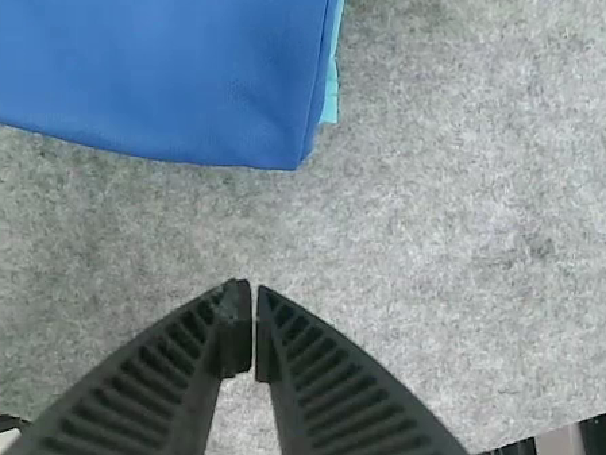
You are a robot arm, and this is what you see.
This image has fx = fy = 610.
> Tell me the depth offset from the spot at <42, 342> to the spot at <502, 280>. Reply in plain English.
by 1.8in
